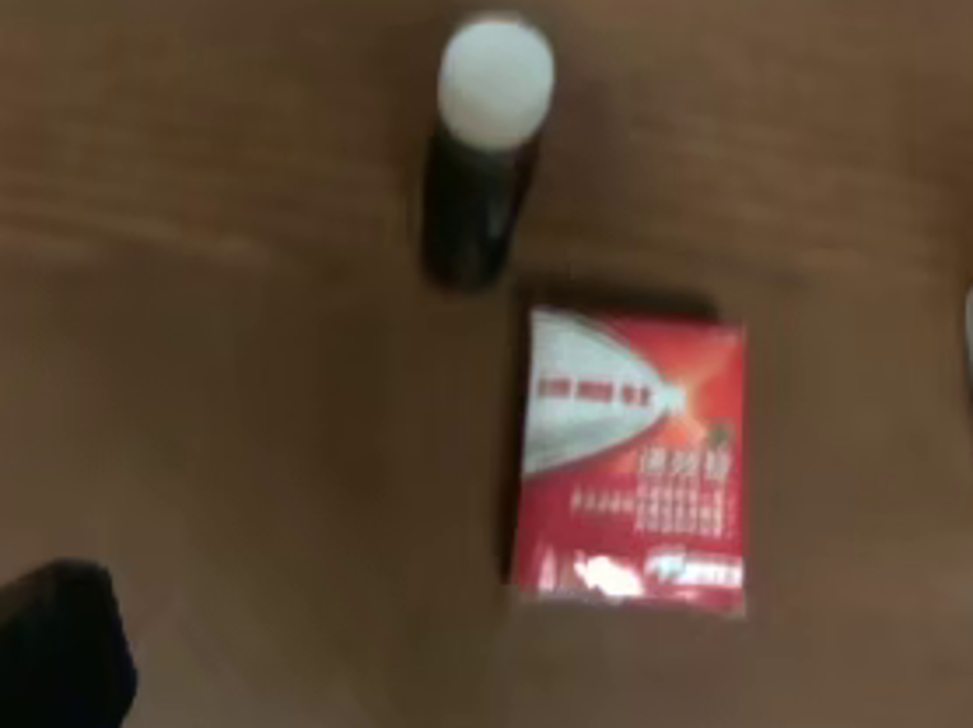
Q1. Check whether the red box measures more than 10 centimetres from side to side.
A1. Nope.

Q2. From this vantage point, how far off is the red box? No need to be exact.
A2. 35 centimetres.

